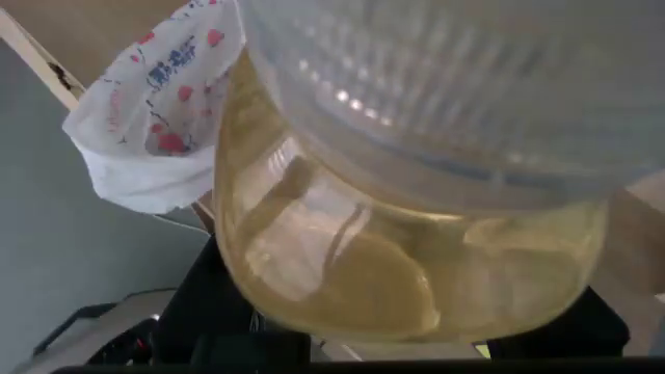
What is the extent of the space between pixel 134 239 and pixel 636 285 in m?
1.352

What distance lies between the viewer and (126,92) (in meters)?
0.440

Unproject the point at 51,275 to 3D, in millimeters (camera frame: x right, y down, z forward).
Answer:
(-931, 304, 1116)

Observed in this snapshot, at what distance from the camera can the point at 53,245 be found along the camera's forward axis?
1.164m

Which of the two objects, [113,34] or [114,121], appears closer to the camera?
[114,121]

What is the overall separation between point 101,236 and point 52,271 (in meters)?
0.175

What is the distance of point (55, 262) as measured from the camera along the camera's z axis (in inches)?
44.76

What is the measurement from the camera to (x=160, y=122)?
1.618 ft

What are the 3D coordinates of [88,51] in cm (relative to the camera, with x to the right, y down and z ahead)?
(-46.8, -25.9, 64.8)

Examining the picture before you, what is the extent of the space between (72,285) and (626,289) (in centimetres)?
144.1

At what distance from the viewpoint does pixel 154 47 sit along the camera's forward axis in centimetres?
46.8

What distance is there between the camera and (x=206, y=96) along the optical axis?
55.8cm

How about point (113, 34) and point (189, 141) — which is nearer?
point (189, 141)

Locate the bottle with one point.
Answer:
[416, 208]

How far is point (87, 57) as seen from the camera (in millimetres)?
639

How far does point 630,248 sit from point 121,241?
54.69 inches

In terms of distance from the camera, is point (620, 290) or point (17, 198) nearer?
point (620, 290)

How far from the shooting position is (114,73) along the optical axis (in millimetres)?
430
